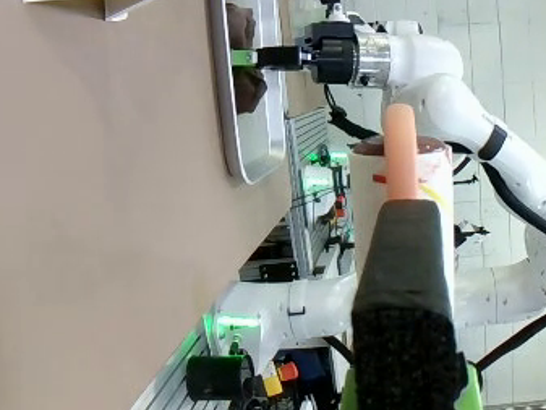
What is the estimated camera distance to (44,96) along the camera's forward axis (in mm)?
407

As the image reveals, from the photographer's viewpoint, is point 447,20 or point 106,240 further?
point 447,20

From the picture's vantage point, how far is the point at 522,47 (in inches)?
138.96

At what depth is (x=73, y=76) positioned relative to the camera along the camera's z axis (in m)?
0.45

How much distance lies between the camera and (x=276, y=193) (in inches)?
44.10

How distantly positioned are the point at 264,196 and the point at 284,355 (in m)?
0.49

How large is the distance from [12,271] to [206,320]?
2.339ft

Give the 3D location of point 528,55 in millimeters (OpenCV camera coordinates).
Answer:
(1658, -996, 3528)

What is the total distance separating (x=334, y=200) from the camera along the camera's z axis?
2.35m

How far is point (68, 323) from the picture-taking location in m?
0.42

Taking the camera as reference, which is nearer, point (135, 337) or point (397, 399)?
point (397, 399)

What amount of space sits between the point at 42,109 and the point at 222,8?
431 mm

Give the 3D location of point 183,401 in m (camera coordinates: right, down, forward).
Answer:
(-0.155, 0.325, 0.944)

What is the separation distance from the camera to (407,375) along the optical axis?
0.336ft

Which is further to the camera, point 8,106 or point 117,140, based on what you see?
point 117,140

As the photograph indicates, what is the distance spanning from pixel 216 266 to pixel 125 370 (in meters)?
0.28

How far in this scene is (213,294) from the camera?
73.2 centimetres

